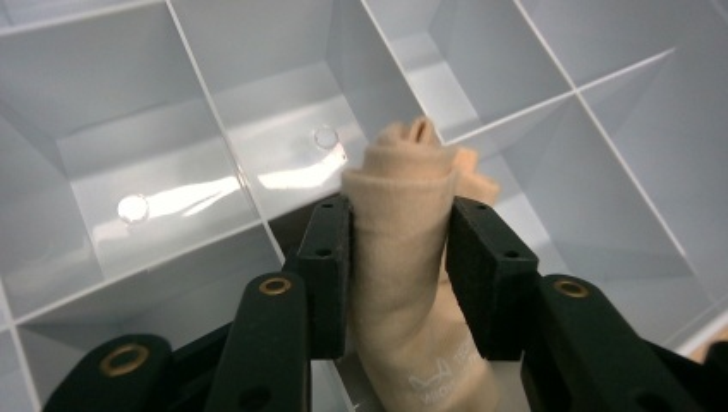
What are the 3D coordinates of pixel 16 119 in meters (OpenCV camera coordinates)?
(-0.119, -0.030, 0.127)

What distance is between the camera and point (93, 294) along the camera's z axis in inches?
3.61

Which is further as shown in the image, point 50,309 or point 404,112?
point 404,112

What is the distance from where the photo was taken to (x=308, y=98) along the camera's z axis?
17.7cm

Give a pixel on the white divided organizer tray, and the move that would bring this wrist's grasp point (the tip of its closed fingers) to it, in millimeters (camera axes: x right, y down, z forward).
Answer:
(170, 110), offset (-94, -49, 48)

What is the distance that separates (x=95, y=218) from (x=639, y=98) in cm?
24.4

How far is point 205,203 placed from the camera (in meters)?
0.154

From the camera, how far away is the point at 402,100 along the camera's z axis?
133mm

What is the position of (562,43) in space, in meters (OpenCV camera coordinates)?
(0.105, -0.087, 0.197)

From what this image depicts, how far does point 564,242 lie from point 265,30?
16.1cm

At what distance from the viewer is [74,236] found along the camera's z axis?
0.435ft

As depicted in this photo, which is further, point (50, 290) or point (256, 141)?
point (256, 141)

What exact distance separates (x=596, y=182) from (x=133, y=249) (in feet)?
0.601

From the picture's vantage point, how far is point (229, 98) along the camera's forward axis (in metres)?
0.169

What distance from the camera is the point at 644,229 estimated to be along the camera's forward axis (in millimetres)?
135

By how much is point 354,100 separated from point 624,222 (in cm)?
12.1

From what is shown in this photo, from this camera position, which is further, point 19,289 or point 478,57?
point 478,57

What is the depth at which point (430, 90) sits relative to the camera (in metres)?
0.193
